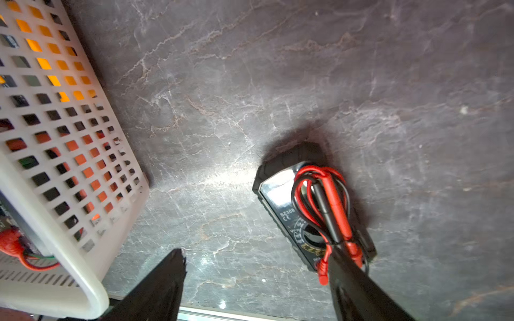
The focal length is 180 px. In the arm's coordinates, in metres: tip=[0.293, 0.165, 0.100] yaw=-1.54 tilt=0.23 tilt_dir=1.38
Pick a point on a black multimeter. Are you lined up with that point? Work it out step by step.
Black multimeter: at (280, 198)
Spot straight below the gripper: (271, 192)
Error right in the picture ≈ 0.008 m
Error up in the picture ≈ -0.004 m
Picture right, in the arm's axes = (cos(yaw), sin(yaw)) = (cos(-1.54), sin(-1.54)) = (0.031, -1.000)
Picture up, in the arm's axes = (-sin(yaw), cos(yaw)) = (1.000, 0.031)
Move = error right × picture right + error up × picture up = 0.008 × (0.031, -1.000) + (-0.004) × (1.000, 0.031) = (-0.004, -0.008) m
Goal = tip + move = (0.293, 0.165) + (-0.004, -0.008) = (0.289, 0.157) m
Distance to move = √((-0.004)² + (-0.008)²) = 0.009 m
Lined up (within 0.02 m)? 0.009 < 0.02, so yes
